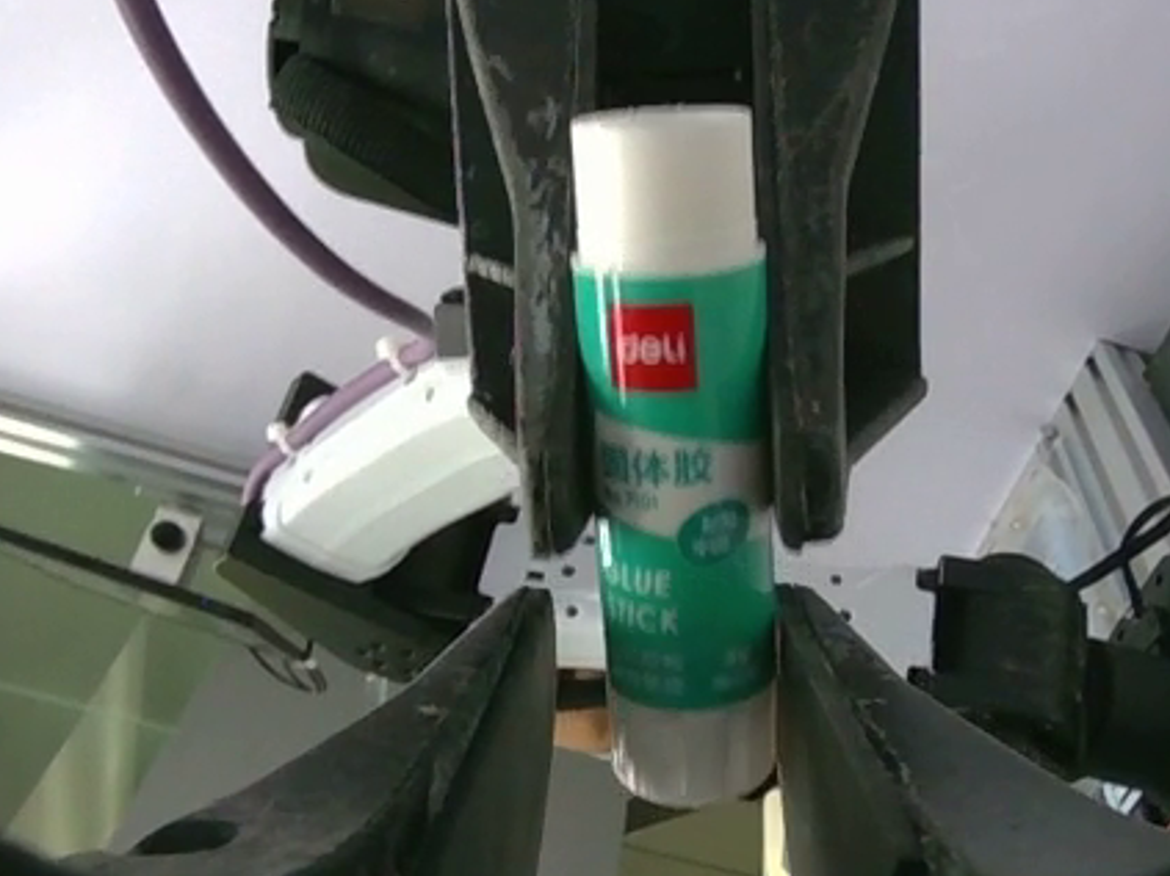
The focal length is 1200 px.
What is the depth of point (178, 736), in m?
2.495
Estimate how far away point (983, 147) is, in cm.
71.0
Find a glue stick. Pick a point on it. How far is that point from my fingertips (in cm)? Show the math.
Where the fingertips would meet: at (660, 603), depth ~ 14.9 cm
Glue stick: at (667, 241), depth ~ 11.3 cm
Forward = object depth - fingertip depth = 11.3 - 14.9 = -3.6 cm
Right of the fingertips ~ 0.1 cm
Down from the fingertips ~ -3.9 cm
Total distance = sqrt(forward**2 + right**2 + down**2) = sqrt((-3.6)**2 + 0.1**2 + (-3.9)**2) = 5.3 cm
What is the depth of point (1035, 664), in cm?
49.4
